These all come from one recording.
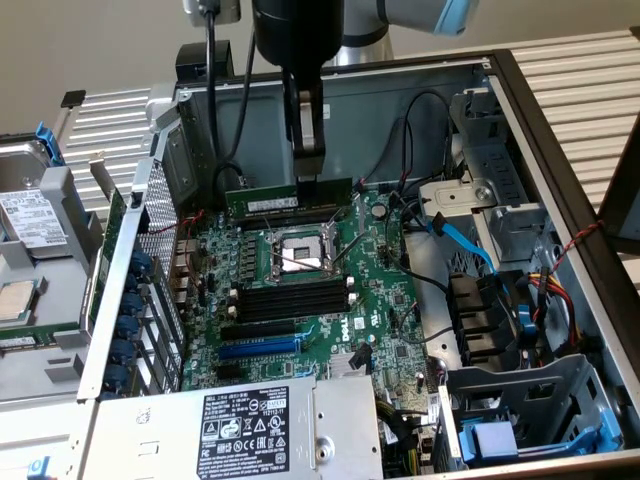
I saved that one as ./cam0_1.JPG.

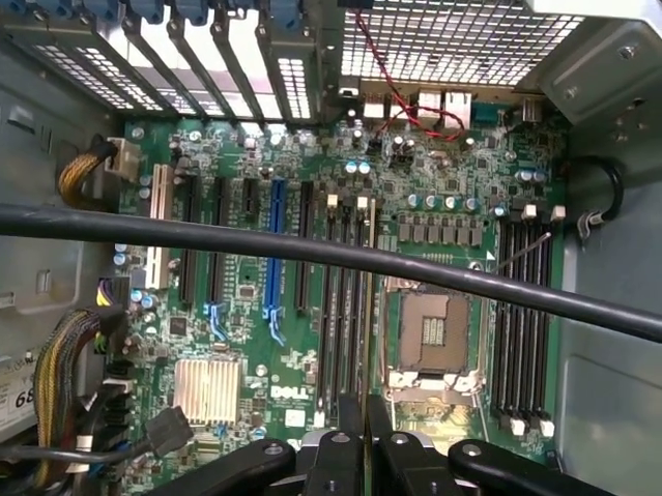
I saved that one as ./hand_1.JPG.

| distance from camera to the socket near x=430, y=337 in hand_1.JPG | 29.1 centimetres |
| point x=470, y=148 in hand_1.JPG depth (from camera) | 29.6 centimetres |
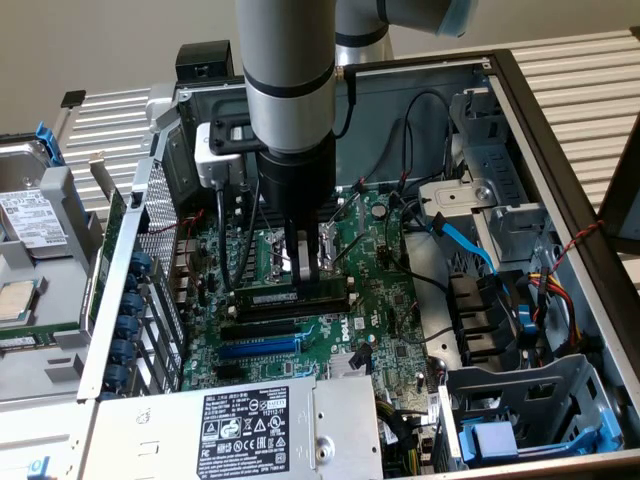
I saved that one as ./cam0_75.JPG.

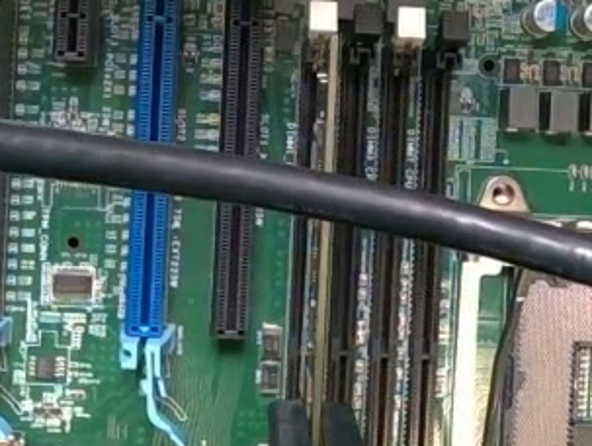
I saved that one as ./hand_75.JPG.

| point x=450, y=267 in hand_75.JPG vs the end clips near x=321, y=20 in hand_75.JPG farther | point x=450, y=267 in hand_75.JPG |
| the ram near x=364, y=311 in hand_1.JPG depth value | 29.1 centimetres |
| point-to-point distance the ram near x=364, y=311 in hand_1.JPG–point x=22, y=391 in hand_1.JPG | 20.9 centimetres |
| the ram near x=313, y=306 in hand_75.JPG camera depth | 19.6 centimetres |
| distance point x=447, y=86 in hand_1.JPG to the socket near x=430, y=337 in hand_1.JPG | 17.1 centimetres |
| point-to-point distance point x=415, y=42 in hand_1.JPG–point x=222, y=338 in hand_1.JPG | 21.5 centimetres |
